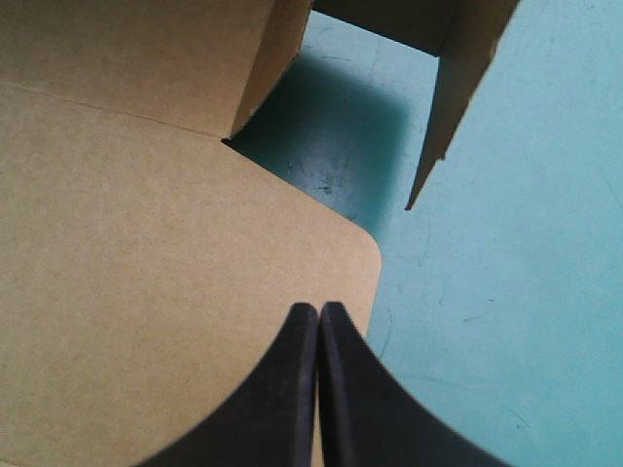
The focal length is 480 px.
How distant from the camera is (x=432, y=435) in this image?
67mm

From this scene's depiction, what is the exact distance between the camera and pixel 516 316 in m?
0.26

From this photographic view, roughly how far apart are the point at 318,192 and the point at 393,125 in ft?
0.21

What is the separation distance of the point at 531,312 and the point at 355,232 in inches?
4.15

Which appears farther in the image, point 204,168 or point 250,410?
point 204,168

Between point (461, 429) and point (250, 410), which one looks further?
point (461, 429)

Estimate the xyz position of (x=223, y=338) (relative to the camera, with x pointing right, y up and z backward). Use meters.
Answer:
(-0.044, -0.065, -0.245)

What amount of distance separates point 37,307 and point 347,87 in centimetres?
20.5

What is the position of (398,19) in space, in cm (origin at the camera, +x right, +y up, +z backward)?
(4.9, 10.7, -27.1)

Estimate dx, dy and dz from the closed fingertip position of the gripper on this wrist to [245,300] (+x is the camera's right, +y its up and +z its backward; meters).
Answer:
(-0.035, -0.015, -0.130)

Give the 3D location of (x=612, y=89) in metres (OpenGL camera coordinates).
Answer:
(0.193, 0.077, -0.310)

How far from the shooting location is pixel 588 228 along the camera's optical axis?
28.2 centimetres

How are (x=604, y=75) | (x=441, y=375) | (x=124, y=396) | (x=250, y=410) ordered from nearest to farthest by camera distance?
1. (x=250, y=410)
2. (x=124, y=396)
3. (x=441, y=375)
4. (x=604, y=75)

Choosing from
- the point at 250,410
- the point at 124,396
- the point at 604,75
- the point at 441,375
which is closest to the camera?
the point at 250,410

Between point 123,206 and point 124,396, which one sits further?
point 123,206

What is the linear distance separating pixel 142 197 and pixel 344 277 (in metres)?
0.12

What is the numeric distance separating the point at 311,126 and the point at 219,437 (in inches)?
9.26

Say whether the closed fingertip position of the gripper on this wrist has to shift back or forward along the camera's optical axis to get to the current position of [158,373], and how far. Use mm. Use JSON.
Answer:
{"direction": "forward", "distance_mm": 106}

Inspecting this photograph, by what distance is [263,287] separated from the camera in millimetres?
256

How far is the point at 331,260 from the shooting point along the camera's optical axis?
0.26 metres

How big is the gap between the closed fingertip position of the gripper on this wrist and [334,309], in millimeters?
13

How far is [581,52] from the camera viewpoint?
31.7 cm

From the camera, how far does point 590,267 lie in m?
0.28

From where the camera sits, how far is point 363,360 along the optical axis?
90 millimetres

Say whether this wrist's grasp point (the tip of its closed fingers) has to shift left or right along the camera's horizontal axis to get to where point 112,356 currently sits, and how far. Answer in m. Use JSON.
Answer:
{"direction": "left", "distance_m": 0.091}

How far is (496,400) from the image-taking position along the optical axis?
25.1 centimetres

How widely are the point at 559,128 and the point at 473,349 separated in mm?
147
